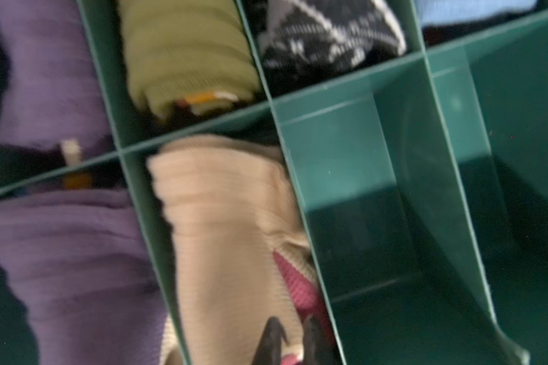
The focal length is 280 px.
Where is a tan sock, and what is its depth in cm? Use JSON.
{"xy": [226, 247], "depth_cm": 10.2}
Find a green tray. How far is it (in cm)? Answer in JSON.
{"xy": [347, 152], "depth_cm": 16.4}
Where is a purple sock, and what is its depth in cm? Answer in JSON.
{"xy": [77, 295], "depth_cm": 9.5}
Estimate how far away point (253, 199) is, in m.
0.11
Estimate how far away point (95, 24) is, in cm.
10.3
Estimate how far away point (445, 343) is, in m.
0.12
